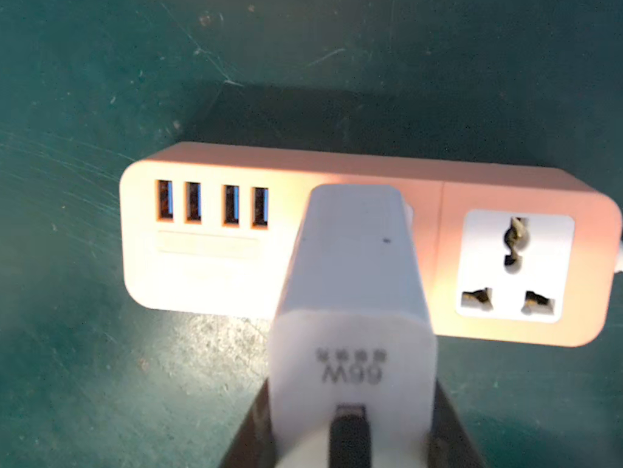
- Is the gap between the camera and pixel 216,127 smaller than 30 centimetres? Yes or no?
- yes
- Which lies at a shorter distance from the camera: pixel 530,76 or pixel 13,350?
- pixel 530,76
- I want to know how far pixel 296,274 is from the camera. I need it in cm.
- 7.6 centimetres
